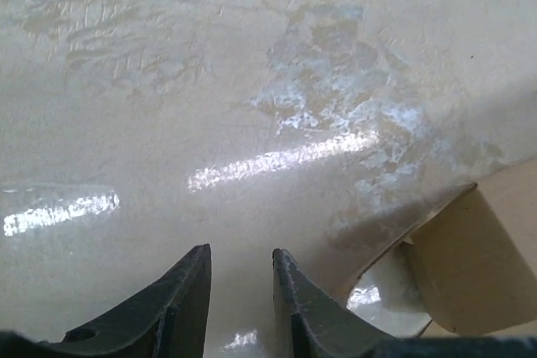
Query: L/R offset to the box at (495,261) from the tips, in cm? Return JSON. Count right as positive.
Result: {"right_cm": 9.2}
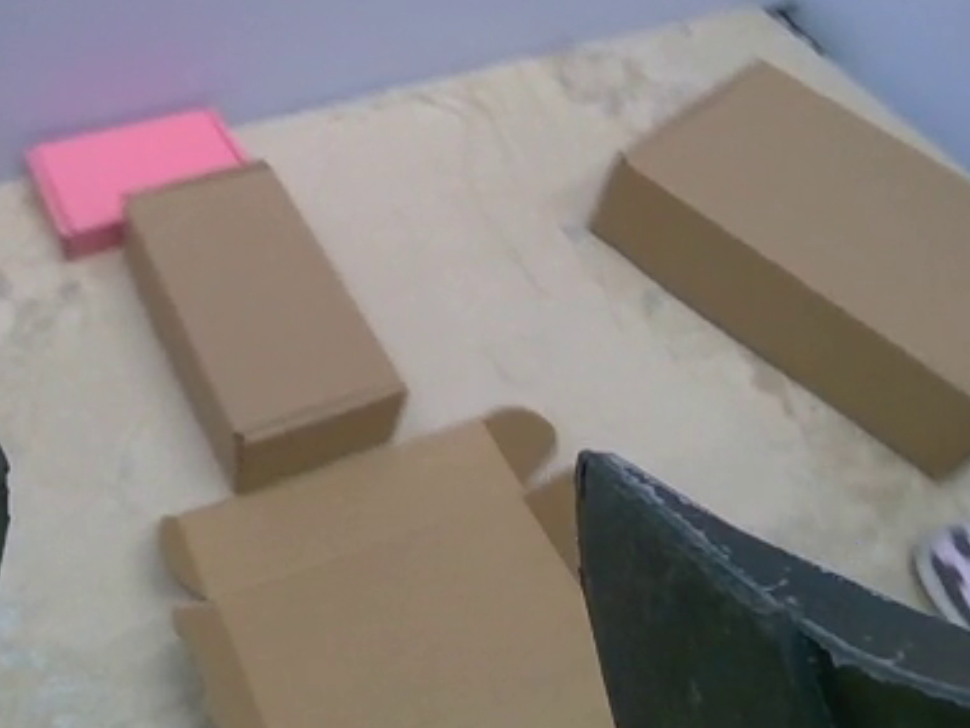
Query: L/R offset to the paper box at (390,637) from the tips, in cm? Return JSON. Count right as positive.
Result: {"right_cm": 3.2}
